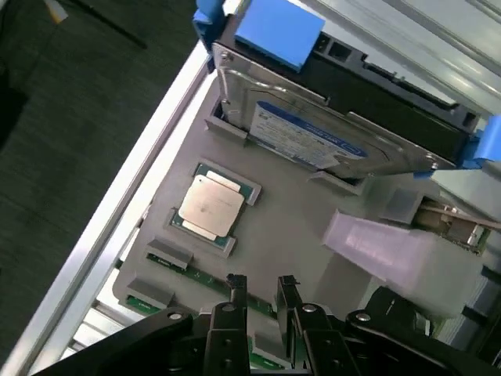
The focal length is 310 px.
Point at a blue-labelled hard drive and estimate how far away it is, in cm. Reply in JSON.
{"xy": [313, 137], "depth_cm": 15.8}
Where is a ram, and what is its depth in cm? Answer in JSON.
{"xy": [186, 270], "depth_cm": 23.9}
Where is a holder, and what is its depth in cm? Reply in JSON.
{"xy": [254, 193], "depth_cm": 24.6}
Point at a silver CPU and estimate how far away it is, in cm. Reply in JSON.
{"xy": [210, 205], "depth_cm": 24.2}
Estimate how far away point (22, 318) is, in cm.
108.0
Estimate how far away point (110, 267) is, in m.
0.263
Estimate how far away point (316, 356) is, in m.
0.079
